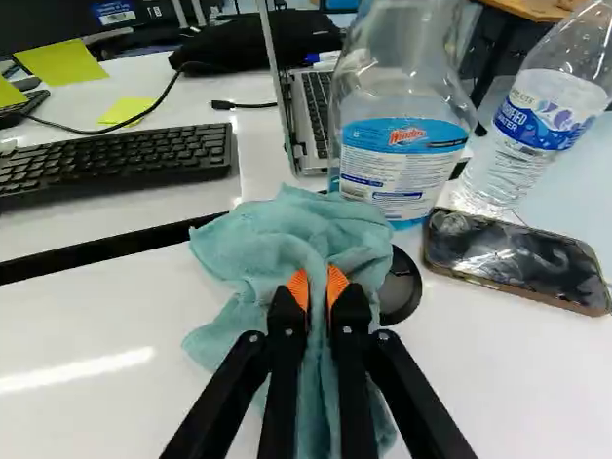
Question: Which of the spray bottle at pixel (404, 156) or the phone at pixel (512, 260) is the shorter distance from the camera?
Answer: Out of the spray bottle at pixel (404, 156) and the phone at pixel (512, 260), closest to the camera is the spray bottle.

Question: From this vantage point, how far off is point (306, 354)?
Answer: Measured from the camera, point (306, 354) is 4.6 in away.

Question: What depth does the camera see point (450, 196) at?
Answer: Point (450, 196) sits 10.6 in from the camera.

Question: Does point (487, 160) or point (397, 73) sit farther from the camera?
Answer: Of point (487, 160) and point (397, 73), the one sitting further away is point (487, 160).

Question: Check which of point (207, 287) and point (349, 100) is farther from the camera.
Answer: When point (207, 287) and point (349, 100) are compared by camera distance, the farther is point (207, 287).

Question: How far off is the phone at pixel (512, 260) from the spray bottle at pixel (404, 156)?
Answer: The direct distance between the spray bottle at pixel (404, 156) and the phone at pixel (512, 260) works out to 6.0 in.

Question: Distance of point (535, 72) from camera < 3 in? Answer yes or no.
Answer: no

Question: what is distance between point (207, 287) and point (397, 73)
Answer: Straight-line distance, point (207, 287) to point (397, 73): 9.0 in.

